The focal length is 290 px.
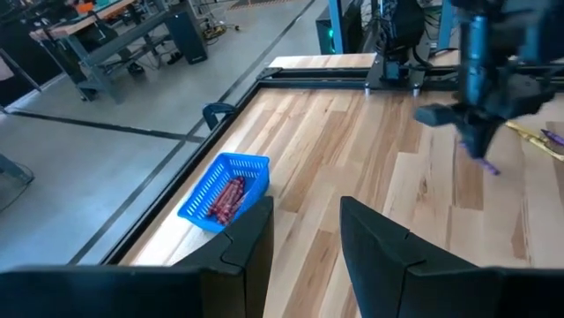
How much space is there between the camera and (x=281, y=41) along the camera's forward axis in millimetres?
3378

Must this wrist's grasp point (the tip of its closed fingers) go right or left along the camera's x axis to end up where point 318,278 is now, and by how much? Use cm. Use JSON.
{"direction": "right", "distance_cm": 3.8}

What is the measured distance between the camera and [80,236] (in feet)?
6.065

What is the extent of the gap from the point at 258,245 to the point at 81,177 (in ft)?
9.326

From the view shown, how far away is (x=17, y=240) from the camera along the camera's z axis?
1971mm

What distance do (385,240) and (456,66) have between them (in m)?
0.707

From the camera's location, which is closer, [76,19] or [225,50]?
[76,19]

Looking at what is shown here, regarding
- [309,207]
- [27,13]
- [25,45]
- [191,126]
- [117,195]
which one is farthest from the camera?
[25,45]

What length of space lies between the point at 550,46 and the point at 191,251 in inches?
21.60

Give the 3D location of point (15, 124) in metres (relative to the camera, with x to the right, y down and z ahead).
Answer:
(-3.474, -0.481, 3.660)

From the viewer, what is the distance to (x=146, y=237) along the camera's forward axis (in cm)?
52.9

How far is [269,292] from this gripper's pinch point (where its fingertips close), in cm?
33.5

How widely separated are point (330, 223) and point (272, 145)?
0.244 m

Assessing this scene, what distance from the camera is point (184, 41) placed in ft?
11.330

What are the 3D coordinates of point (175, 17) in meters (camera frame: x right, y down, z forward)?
(-1.249, -1.665, 3.280)

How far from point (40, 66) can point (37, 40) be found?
1553 millimetres

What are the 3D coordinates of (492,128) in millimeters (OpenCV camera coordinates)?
(308, -48, 417)

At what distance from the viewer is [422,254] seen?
63mm

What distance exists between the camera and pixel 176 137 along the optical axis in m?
2.428

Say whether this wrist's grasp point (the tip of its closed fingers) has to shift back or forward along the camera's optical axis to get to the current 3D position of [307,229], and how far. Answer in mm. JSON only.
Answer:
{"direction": "forward", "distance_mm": 347}

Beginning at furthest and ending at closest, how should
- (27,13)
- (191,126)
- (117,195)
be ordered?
(27,13) → (191,126) → (117,195)

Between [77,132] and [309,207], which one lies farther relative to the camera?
[77,132]

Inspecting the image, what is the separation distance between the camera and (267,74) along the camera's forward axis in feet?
2.750

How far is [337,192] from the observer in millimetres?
496

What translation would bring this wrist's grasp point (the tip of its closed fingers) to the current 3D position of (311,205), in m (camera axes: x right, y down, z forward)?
(0.037, 0.056, 0.380)

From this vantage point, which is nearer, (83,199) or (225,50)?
(83,199)

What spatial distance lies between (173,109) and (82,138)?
3.239ft
